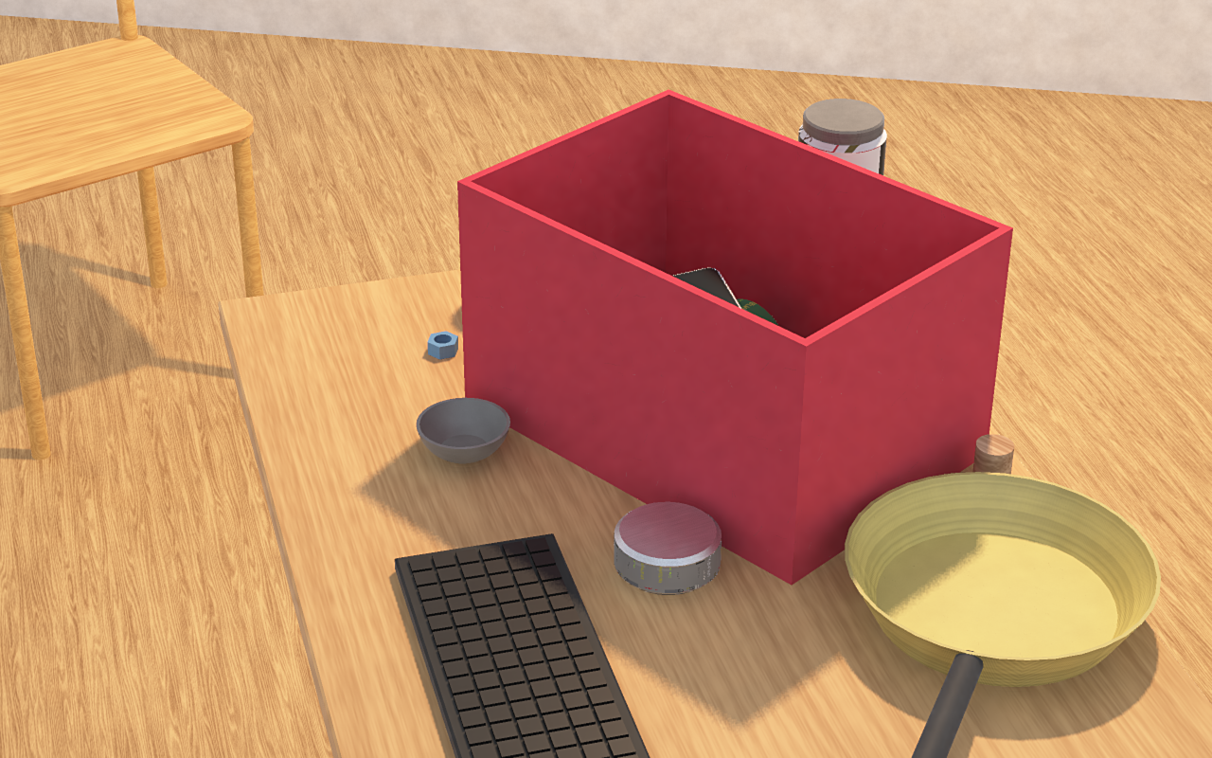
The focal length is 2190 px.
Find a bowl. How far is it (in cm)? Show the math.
Pixel: (463, 429)
Endpoints: (418, 430), (507, 430)
Apparent span = 507 - 418 = 89 px
Actual span ~ 7.7 cm
Distance = focal length * actual span / apparent span = 2190 * 7.7 / 89 = 189.5 cm
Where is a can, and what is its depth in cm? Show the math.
Pixel: (668, 548)
Endpoints: (614, 548), (721, 548)
Apparent span = 721 - 614 = 107 px
Actual span ~ 8.4 cm
Distance = focal length * actual span / apparent span = 2190 * 8.4 / 107 = 171.9 cm
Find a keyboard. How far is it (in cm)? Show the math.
Pixel: (515, 654)
Endpoints: (432, 687), (596, 634)
Apparent span = sqrt((596 - 432)**2 + (687 - 634)**2) = 172 px
Actual span ~ 13.3 cm
Distance = focal length * actual span / apparent span = 2190 * 13.3 / 172 = 169.3 cm
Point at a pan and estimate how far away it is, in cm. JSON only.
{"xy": [998, 583], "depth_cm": 172.2}
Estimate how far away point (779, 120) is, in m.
4.369
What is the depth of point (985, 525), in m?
1.779
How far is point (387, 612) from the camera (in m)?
1.694
